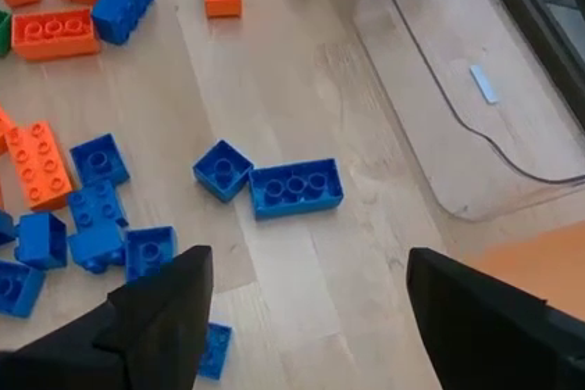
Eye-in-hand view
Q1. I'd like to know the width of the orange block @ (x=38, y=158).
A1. Probably around 3.2 cm.

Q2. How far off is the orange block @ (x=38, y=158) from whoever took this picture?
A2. That's 32.5 cm.

